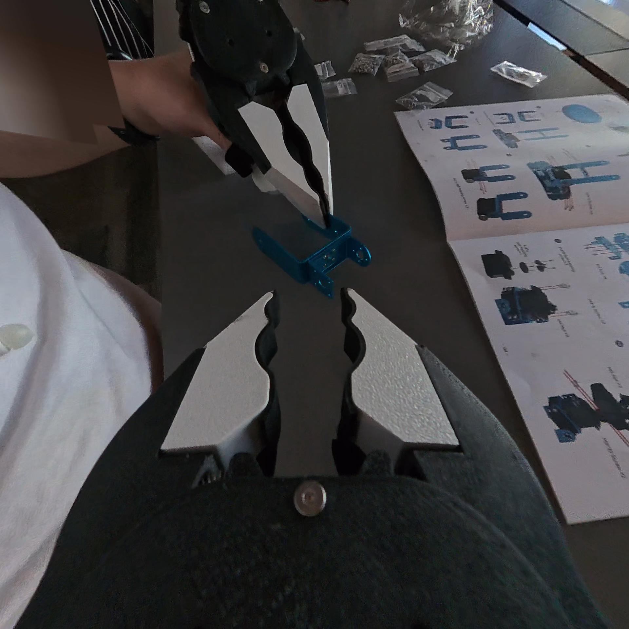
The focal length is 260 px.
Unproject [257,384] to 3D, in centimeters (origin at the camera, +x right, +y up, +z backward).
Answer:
(-1.7, -2.1, -7.9)

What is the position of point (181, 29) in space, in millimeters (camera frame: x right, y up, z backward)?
(-83, 178, -165)

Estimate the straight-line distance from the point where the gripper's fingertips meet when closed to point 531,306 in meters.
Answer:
0.19

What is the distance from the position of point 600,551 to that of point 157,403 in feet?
0.80

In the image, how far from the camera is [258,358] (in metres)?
0.09

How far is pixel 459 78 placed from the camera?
35.9cm

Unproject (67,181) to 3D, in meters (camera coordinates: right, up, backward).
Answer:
(-1.702, 0.916, -1.820)

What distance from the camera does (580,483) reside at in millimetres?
162

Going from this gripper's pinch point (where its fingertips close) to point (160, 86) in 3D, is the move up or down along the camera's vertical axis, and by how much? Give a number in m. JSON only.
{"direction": "up", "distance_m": 0.161}

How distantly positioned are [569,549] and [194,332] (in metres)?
0.27

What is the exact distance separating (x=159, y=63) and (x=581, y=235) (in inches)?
15.02

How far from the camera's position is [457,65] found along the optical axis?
0.37 meters

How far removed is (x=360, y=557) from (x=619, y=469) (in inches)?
8.93

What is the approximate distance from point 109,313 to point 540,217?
37.4 cm

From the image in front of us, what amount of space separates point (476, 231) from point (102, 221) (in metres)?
2.11

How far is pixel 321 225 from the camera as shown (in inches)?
9.01

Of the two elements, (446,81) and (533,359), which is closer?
(533,359)

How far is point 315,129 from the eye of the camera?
207 mm

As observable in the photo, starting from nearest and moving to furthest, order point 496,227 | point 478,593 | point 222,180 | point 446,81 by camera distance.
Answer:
point 478,593, point 496,227, point 222,180, point 446,81

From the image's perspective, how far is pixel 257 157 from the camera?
0.19 m

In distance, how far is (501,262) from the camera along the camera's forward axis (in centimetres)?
23.0

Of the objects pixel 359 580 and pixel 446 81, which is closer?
pixel 359 580

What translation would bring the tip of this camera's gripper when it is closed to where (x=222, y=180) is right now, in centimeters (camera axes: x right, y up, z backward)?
(-9.6, 12.9, -12.7)

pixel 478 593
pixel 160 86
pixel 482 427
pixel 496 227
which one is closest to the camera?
pixel 478 593

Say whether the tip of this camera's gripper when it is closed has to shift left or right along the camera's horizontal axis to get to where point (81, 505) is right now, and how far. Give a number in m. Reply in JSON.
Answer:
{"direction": "left", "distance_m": 0.045}

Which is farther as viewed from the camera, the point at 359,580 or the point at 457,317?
the point at 457,317

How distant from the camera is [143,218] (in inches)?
65.57
